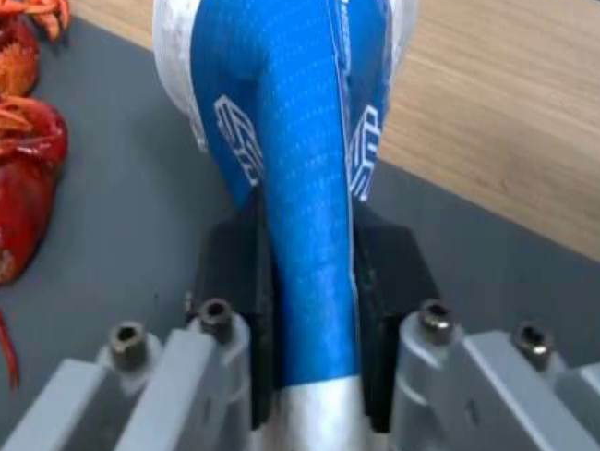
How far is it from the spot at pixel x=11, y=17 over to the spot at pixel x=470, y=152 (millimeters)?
Approx. 222 millimeters
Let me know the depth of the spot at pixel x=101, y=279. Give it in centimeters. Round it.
Approx. 15 centimeters
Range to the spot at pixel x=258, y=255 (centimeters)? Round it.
Approx. 10 centimeters
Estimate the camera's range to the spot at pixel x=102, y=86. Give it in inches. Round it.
Approx. 8 inches
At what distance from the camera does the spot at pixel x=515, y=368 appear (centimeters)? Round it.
Approx. 7 centimeters
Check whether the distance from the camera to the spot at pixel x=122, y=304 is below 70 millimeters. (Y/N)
N
